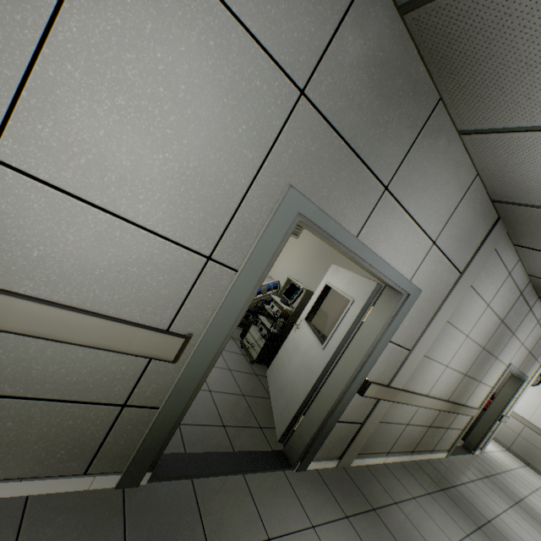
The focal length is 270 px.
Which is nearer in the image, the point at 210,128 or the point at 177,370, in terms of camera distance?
the point at 210,128

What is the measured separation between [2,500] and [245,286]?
1670mm

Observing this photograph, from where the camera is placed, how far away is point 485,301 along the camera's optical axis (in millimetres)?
3500

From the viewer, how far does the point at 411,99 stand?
1763 mm

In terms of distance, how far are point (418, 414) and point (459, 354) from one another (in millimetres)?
1021

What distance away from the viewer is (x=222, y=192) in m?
1.40

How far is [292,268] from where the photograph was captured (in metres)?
5.71

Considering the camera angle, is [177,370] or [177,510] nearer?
[177,370]

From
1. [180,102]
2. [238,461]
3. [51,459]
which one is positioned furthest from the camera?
[238,461]

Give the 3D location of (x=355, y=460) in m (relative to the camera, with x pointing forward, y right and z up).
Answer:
(3.32, 1.04, -2.33)

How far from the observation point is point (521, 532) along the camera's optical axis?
409 centimetres

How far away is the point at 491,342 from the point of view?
13.7ft

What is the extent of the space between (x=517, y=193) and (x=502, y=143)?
2.20 ft

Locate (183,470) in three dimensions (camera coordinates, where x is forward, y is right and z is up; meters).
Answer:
(2.06, -0.67, -1.52)

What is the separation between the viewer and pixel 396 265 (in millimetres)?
2332

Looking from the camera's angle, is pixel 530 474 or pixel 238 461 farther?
pixel 530 474

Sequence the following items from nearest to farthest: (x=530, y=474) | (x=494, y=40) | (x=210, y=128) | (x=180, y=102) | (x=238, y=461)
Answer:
(x=180, y=102)
(x=210, y=128)
(x=494, y=40)
(x=238, y=461)
(x=530, y=474)

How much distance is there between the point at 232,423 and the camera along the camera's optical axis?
2.87 meters

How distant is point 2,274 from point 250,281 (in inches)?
43.8

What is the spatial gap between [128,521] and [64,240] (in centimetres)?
168

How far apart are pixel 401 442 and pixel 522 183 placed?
3617 mm

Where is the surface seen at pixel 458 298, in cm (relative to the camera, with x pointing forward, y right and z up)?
(305, 212, -32)

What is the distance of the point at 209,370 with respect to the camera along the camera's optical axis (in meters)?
1.77
